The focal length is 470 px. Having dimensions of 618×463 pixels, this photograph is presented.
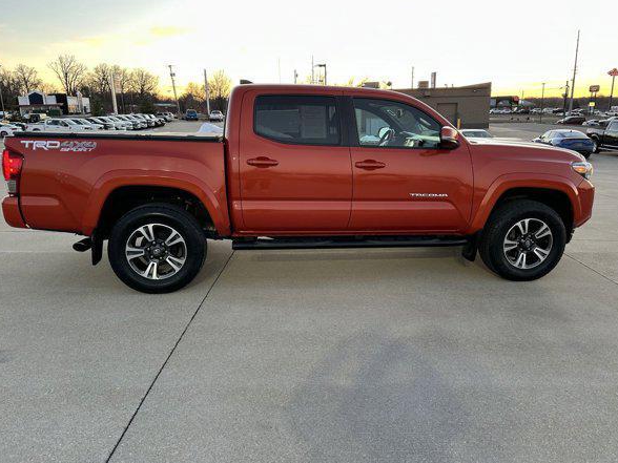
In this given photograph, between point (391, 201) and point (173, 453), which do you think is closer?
point (173, 453)

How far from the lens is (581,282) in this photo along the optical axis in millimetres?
5008

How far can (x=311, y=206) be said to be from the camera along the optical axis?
4.59 meters

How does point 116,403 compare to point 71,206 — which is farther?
point 71,206

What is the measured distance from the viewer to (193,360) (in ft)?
11.2

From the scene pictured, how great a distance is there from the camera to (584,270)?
17.8 feet

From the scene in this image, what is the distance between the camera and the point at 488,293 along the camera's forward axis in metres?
4.69

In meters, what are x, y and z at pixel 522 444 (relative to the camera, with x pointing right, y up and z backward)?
(1.15, -1.15, -2.52)

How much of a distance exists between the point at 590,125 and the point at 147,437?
3715 centimetres

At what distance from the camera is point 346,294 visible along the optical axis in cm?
465

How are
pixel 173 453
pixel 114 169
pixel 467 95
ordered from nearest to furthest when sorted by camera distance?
1. pixel 173 453
2. pixel 114 169
3. pixel 467 95

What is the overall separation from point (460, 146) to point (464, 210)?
2.12 ft

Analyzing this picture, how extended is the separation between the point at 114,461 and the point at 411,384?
1807 millimetres

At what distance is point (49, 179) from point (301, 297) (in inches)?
101

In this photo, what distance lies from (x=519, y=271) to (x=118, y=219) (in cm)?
421

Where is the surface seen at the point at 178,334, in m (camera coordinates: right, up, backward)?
(-1.06, -0.83, -3.82)

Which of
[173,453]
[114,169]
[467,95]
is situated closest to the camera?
[173,453]

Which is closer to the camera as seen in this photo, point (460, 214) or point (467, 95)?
point (460, 214)

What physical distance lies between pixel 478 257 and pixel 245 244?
3.07 m

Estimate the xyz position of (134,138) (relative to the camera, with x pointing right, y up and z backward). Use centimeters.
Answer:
(-162, 87, -436)

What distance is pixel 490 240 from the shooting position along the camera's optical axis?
4882mm

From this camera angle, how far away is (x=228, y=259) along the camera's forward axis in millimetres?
5809

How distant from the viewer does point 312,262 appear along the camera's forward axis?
566 centimetres
